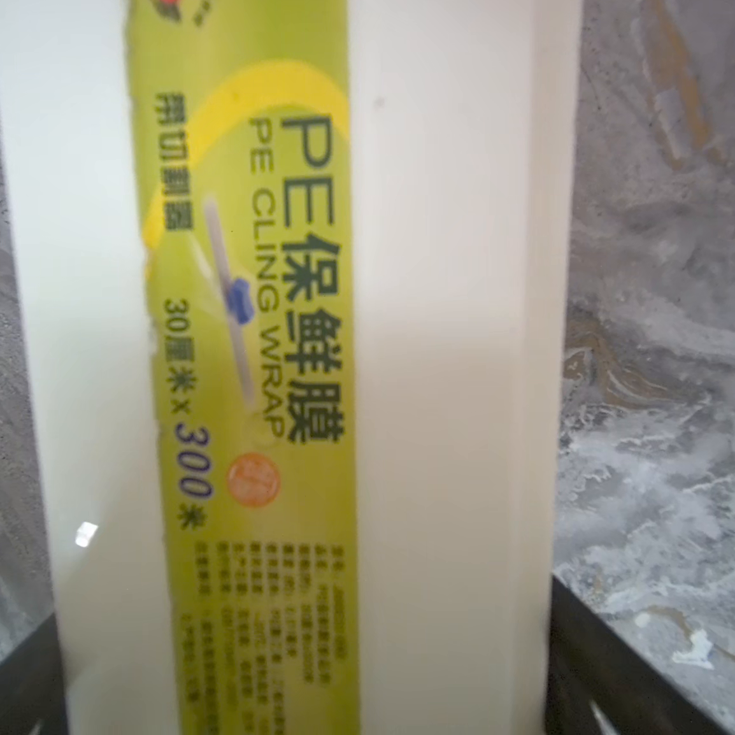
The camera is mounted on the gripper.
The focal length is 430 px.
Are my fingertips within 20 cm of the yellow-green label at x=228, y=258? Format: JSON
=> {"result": true}
